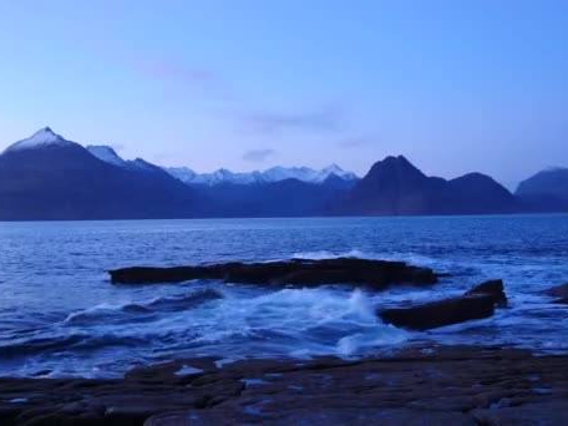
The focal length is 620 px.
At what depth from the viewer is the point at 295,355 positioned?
1480 centimetres

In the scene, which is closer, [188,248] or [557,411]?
[557,411]

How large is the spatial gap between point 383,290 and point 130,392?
21.9m

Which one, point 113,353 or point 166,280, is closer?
point 113,353

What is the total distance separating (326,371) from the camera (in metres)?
12.0

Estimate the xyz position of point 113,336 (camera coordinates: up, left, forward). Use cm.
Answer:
(-348, 477, 1730)

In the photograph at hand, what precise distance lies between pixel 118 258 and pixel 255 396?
49217 mm

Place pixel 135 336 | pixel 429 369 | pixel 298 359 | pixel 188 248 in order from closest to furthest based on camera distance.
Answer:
pixel 429 369
pixel 298 359
pixel 135 336
pixel 188 248

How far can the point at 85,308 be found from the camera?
24.4m

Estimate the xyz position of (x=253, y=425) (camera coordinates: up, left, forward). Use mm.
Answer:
(-2483, 357, 7214)

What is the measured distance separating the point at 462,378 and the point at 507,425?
4154mm

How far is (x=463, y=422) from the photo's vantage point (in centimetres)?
709

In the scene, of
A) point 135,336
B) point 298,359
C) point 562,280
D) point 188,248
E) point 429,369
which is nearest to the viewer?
point 429,369

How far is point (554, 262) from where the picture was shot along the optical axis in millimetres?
42663

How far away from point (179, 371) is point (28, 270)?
34.1 meters

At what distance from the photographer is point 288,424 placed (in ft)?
24.1

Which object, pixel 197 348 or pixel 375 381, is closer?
pixel 375 381

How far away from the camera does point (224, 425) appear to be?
722 centimetres

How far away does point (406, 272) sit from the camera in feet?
111

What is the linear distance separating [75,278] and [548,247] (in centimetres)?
4399

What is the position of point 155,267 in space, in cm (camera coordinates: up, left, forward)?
(-321, 762, 3648)

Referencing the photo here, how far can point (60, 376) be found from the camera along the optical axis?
499 inches

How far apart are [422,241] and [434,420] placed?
73.9 metres
